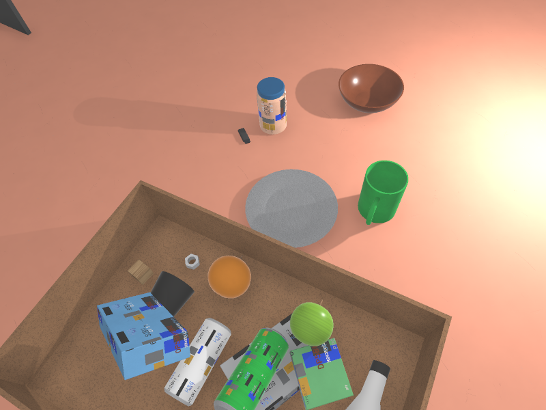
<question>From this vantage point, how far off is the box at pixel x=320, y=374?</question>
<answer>About 589mm</answer>
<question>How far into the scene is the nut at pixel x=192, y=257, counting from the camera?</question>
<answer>About 789mm</answer>
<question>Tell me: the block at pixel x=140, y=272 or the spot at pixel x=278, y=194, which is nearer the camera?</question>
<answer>The block at pixel x=140, y=272</answer>
